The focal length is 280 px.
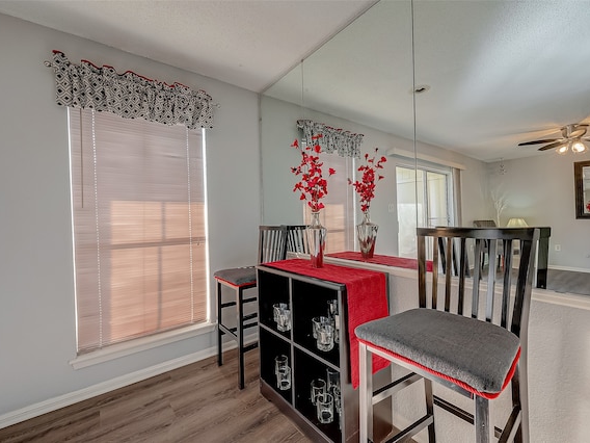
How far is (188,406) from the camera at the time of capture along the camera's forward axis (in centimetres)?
185

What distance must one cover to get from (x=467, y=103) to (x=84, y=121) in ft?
7.99

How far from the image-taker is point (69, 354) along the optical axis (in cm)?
195

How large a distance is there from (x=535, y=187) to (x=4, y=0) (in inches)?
116

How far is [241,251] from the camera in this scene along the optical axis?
2731mm

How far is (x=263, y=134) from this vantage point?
9.28ft

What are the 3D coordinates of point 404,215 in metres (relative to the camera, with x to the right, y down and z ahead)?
(0.67, -0.03, 1.67)

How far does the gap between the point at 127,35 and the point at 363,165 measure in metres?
1.86

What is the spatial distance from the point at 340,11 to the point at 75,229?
2290 mm

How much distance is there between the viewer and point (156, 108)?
7.31 ft

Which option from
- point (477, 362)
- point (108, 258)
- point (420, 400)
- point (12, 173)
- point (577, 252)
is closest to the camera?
point (477, 362)

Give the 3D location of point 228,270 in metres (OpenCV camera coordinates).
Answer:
(-0.56, 0.41, 2.35)

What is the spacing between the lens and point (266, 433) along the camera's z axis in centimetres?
159

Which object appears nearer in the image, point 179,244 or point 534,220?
point 534,220

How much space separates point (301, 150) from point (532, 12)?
1.66 m

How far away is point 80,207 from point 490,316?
8.14 feet

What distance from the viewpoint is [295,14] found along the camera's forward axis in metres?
1.76

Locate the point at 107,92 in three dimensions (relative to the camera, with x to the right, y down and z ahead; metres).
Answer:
(-1.33, -0.92, 2.02)

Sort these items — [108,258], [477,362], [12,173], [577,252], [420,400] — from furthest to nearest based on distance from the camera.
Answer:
1. [108,258]
2. [12,173]
3. [420,400]
4. [577,252]
5. [477,362]

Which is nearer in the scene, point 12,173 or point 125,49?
point 12,173

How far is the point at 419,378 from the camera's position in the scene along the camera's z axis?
1.11 metres

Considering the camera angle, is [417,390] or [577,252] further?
[417,390]

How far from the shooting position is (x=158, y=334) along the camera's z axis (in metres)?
2.30
